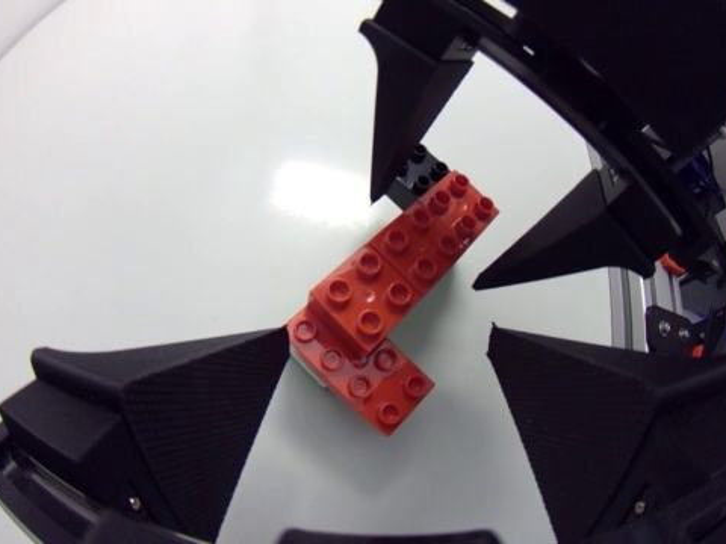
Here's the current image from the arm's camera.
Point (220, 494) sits 7.0 cm from the camera.
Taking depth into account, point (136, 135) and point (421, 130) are 22.8 cm apart.
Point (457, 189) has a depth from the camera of 15.1 cm.
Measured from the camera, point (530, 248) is 12.2 cm away.
